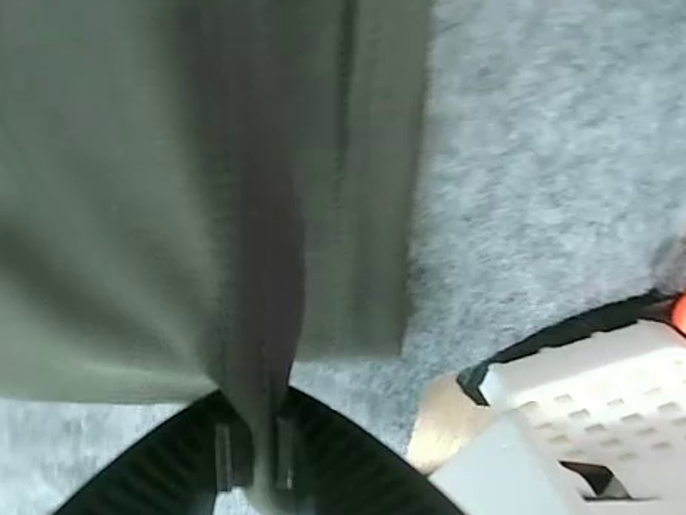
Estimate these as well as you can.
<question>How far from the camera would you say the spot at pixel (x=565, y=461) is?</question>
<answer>roughly 0.199 meters</answer>
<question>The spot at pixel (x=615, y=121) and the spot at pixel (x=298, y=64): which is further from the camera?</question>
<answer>the spot at pixel (x=615, y=121)</answer>
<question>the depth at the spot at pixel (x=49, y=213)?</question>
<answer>roughly 0.149 meters</answer>
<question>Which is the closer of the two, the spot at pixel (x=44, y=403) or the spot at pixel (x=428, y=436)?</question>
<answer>the spot at pixel (x=44, y=403)</answer>
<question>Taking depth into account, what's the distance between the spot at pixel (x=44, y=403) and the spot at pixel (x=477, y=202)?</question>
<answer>roughly 0.131 meters</answer>
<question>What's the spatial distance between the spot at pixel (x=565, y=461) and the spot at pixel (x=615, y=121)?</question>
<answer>roughly 0.097 meters</answer>
